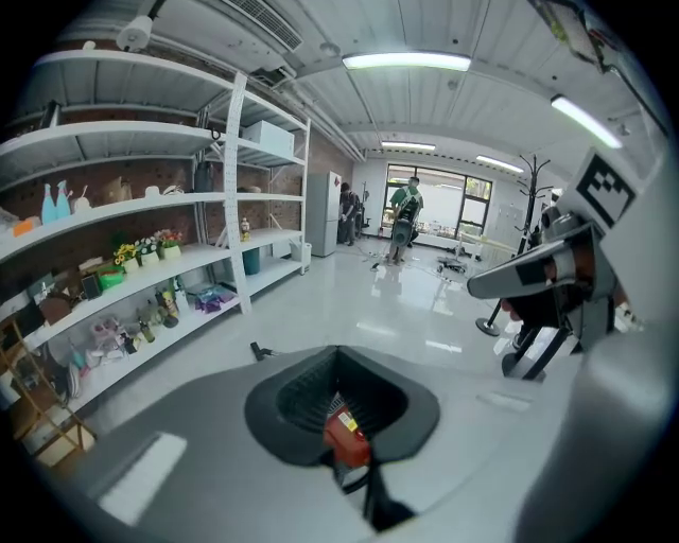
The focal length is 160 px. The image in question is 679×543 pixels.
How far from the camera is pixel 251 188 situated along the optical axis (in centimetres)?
114.5

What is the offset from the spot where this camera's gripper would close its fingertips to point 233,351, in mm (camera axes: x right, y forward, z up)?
(-711, 794, -482)

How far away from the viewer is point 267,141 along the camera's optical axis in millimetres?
1093

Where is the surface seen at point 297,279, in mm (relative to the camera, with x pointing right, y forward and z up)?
(-519, 1992, -93)

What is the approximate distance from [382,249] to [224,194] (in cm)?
337.0

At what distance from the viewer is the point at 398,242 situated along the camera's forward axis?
7.974 feet

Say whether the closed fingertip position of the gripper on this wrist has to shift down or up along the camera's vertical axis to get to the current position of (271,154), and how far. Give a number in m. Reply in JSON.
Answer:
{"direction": "up", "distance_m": 1.075}

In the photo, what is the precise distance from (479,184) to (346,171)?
425.9 centimetres

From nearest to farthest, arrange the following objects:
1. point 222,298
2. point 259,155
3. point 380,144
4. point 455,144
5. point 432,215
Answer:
point 222,298
point 259,155
point 455,144
point 380,144
point 432,215

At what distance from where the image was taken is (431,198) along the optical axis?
14.497 ft

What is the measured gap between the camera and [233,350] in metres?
0.915

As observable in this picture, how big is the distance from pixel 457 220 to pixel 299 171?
192.34 inches

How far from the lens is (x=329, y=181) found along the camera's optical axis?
7.556 ft

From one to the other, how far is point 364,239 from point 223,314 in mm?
4202

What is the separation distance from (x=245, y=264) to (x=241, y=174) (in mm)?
1033

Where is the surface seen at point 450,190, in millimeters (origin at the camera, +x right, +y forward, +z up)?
(3503, 4125, 2574)

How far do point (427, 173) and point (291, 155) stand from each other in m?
4.692

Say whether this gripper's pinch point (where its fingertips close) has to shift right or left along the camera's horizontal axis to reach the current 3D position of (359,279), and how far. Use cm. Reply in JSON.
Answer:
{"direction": "right", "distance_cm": 26.8}

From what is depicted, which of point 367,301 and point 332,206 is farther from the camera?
point 332,206

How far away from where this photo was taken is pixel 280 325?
121.4 centimetres

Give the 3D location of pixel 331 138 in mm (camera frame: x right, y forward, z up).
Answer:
(-149, 2803, 2821)

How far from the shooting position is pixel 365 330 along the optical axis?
1.255m

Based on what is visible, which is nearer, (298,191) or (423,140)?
(298,191)

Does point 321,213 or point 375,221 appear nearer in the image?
point 321,213

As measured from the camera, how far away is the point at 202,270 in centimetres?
132.7

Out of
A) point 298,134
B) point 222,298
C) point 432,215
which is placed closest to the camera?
point 222,298

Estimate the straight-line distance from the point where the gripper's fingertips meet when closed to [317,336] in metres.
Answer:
1.132
